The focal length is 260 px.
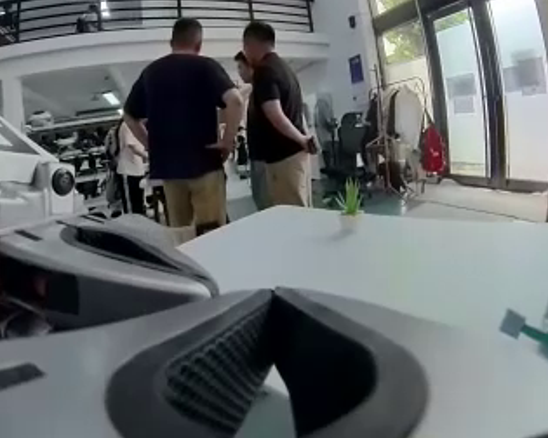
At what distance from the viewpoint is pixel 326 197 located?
3608 millimetres

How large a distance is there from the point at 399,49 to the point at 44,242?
14.710 feet

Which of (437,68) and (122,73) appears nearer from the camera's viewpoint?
(437,68)

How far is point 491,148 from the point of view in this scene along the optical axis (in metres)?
2.607

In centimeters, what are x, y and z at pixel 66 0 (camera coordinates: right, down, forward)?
(-330.4, -318.7, 248.8)

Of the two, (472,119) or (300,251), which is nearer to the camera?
(300,251)

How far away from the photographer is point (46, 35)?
8.418 feet

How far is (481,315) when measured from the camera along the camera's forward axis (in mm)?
320

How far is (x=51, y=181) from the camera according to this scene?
13.7 cm

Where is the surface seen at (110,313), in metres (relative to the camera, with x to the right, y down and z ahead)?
(-0.071, 0.045, 0.106)

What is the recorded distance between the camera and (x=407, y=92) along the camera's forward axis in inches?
116.42

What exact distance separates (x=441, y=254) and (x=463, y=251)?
0.053m

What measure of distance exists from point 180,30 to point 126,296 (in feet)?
5.273

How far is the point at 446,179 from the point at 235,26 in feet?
13.603

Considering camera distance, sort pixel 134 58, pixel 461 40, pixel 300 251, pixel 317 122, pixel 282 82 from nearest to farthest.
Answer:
pixel 300 251 → pixel 282 82 → pixel 461 40 → pixel 134 58 → pixel 317 122

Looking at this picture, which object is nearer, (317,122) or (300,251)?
(300,251)

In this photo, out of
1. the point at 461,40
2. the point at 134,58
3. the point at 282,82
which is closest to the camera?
the point at 282,82

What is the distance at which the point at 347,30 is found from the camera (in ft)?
11.728

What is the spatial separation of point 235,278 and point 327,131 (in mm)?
3735

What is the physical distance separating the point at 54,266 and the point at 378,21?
186.81 inches

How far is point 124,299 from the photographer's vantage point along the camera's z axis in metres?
0.108

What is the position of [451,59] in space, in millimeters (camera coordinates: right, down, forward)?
(2371, -1960, 2613)

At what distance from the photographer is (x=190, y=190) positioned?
4.589 ft
